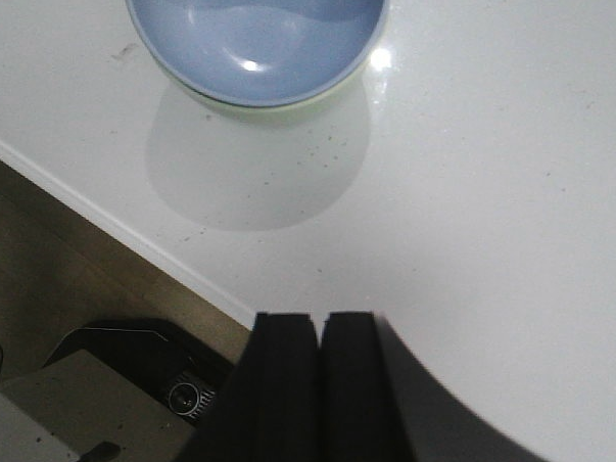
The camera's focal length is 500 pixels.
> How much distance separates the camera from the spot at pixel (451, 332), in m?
Roughly 0.281 m.
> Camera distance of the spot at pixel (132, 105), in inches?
Roughly 12.7 in.
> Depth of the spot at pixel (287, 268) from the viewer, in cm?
Roughly 29.3 cm.
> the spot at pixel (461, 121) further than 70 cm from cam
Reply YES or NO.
NO.
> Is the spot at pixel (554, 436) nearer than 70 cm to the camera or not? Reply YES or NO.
YES.
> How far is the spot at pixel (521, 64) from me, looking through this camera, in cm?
Roughly 31.8 cm.
